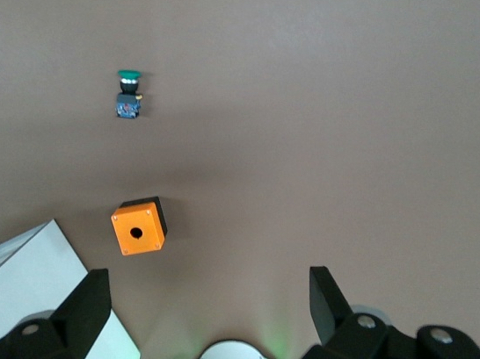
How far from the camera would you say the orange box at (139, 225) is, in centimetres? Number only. 58.9
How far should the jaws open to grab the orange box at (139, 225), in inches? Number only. 3.5
